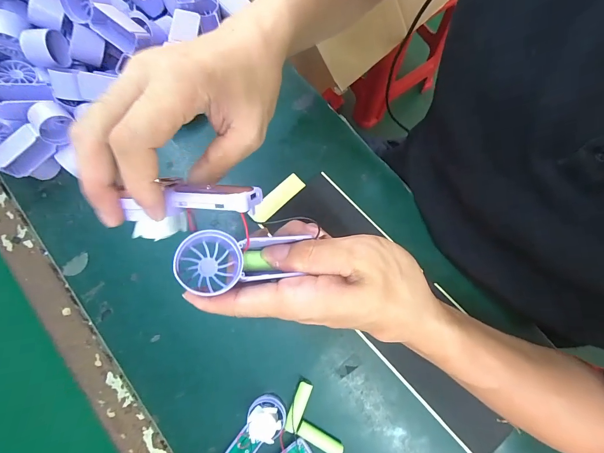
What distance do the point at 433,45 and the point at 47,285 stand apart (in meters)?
1.455

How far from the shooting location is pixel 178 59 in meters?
0.154

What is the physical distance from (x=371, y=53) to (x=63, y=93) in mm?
409

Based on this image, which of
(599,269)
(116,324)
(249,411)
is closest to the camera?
(599,269)

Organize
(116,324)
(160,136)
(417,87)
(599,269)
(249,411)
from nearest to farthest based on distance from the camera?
(160,136), (599,269), (249,411), (116,324), (417,87)

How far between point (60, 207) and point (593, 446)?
59.4 cm

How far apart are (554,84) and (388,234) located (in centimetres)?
21.1

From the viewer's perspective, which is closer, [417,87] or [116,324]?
[116,324]

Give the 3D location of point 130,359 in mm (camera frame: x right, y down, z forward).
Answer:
(-194, 150, 345)

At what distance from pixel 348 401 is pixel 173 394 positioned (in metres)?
0.193

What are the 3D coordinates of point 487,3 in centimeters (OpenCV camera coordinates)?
(14.2, -17.1, 23.4)

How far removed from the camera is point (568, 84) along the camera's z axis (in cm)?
19.4

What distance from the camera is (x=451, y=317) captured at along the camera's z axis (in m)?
0.210

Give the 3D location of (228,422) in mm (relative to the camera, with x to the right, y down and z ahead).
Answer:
(-79, 212, 330)

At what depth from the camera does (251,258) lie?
0.677 ft

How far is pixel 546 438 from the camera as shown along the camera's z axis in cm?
25.2

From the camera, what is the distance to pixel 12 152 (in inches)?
13.57

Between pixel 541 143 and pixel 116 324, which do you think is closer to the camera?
pixel 541 143

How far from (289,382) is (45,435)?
362 millimetres

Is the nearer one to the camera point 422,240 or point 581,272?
point 581,272

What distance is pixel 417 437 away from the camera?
1.090 feet

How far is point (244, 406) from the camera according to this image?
33.2 cm

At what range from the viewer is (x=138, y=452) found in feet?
1.057
